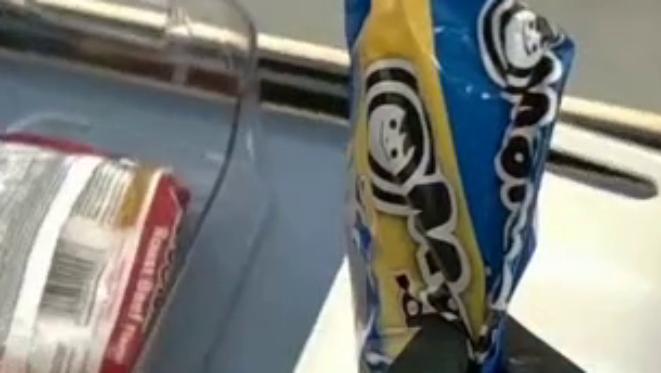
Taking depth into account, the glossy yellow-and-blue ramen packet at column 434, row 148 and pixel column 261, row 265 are 9.6 in apart.
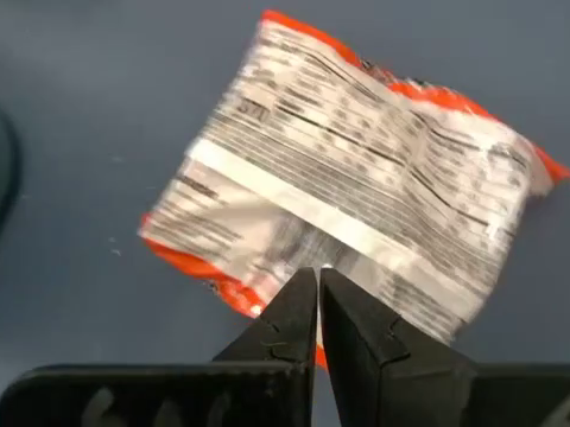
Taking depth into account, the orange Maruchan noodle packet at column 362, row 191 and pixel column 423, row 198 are 0.8 in apart.
